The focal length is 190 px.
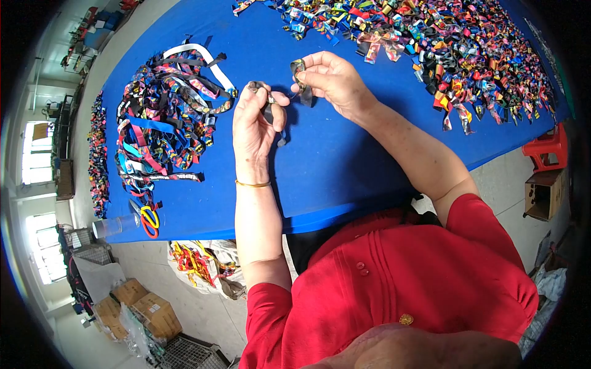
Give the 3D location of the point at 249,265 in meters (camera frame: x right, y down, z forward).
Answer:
(-0.088, 0.169, 0.341)

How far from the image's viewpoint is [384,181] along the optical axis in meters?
0.353

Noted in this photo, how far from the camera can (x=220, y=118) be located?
1.298 ft

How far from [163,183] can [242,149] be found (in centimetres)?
34.9

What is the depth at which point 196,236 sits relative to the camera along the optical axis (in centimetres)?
45.4

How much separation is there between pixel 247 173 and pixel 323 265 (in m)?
0.197

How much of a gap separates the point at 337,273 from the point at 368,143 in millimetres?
237

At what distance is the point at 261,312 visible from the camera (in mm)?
243

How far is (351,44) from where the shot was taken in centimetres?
31.8

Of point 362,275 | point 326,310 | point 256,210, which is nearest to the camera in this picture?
point 326,310

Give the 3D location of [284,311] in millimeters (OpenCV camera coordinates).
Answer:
(-14, 203, 239)

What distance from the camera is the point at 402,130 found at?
24.1 centimetres

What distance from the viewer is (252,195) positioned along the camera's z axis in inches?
12.98

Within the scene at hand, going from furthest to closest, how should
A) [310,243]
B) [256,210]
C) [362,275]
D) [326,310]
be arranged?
[310,243]
[256,210]
[362,275]
[326,310]

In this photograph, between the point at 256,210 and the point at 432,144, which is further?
the point at 256,210

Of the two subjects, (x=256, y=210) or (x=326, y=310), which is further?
(x=256, y=210)

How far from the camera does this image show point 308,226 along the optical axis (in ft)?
1.451

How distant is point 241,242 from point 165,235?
33.9cm

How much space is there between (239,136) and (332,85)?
0.159 meters

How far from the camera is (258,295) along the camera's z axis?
10.92 inches

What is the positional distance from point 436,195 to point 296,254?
0.370 meters

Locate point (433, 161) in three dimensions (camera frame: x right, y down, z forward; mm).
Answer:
(223, -30, 241)
